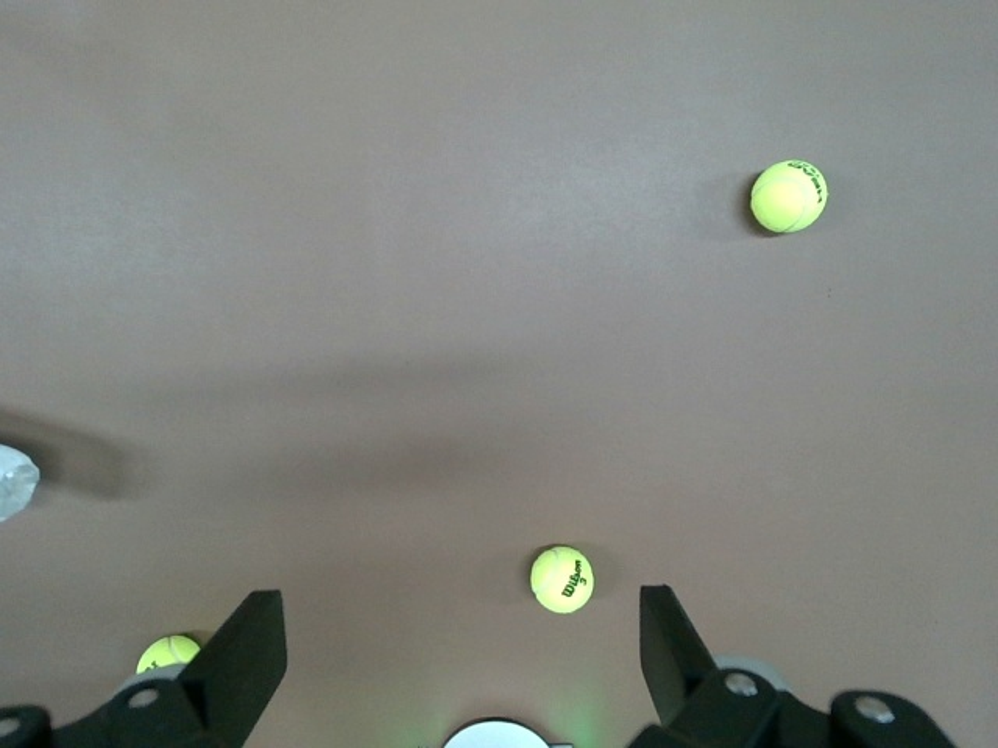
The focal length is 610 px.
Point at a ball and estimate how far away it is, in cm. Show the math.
Position in the image: (791, 187)
Endpoints: (789, 161), (789, 231)
Apparent span = 231 − 161 = 70 px
Actual span ≈ 6.4 cm
Depth = focal length × actual span / apparent span = 610 × 6.4 / 70 = 55.8 cm
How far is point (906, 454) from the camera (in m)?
0.658
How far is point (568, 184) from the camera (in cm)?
61.5
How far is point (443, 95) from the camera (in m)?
0.602
